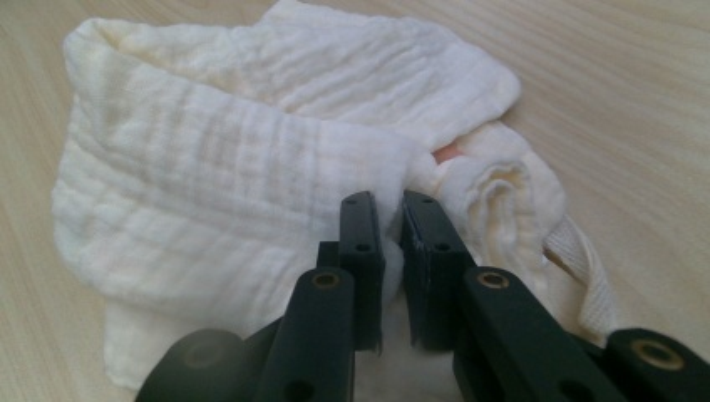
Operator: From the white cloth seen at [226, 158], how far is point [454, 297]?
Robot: 8.1 centimetres.
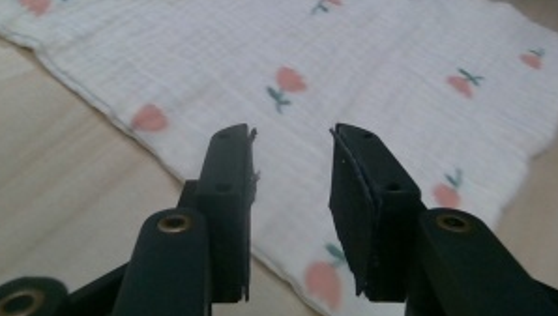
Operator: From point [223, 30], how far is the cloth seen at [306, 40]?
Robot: 4.8 centimetres.
